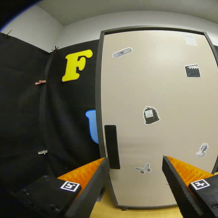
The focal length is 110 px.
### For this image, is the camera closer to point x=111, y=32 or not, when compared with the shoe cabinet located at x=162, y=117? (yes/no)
no

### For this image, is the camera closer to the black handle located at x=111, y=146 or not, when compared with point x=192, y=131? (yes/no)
no

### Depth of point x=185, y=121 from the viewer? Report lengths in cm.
about 24.3 cm

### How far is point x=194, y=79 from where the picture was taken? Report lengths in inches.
about 9.2 in

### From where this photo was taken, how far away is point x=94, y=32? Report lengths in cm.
about 92.6 cm

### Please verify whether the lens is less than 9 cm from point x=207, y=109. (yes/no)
no

